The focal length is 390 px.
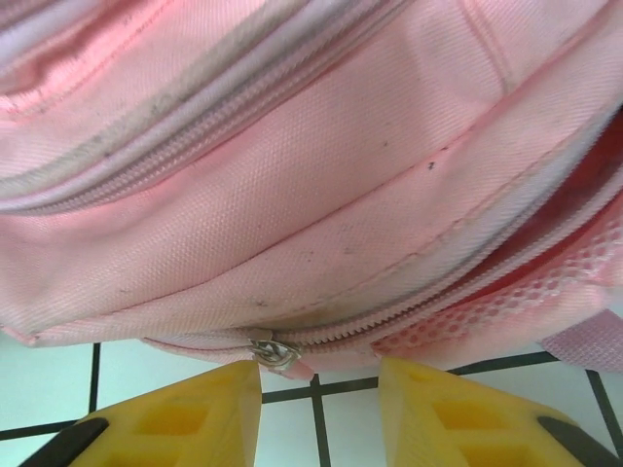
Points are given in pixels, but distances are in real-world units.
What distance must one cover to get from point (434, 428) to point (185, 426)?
45 millimetres

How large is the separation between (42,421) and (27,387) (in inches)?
0.72

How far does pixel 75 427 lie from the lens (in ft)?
0.21

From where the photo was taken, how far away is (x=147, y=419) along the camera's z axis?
0.07m

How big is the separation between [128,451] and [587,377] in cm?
14.8

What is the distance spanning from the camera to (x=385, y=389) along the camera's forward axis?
0.09 meters

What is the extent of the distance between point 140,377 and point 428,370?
0.14m

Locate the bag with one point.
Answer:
[293,195]

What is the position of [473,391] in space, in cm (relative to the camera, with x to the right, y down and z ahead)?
(3.0, 2.9, 7.1)

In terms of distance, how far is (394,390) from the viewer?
77 millimetres

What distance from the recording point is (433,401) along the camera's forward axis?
0.07 metres

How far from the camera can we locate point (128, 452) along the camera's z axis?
2.29 inches

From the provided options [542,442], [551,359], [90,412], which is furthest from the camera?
[90,412]

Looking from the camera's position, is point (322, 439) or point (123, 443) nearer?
point (123, 443)

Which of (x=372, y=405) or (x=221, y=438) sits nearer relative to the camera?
(x=221, y=438)

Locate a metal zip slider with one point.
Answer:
(274, 353)

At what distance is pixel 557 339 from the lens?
5.42 inches

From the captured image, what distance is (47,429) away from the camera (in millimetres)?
168

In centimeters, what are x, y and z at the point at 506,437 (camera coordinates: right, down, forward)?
(3.0, 3.0, 5.8)
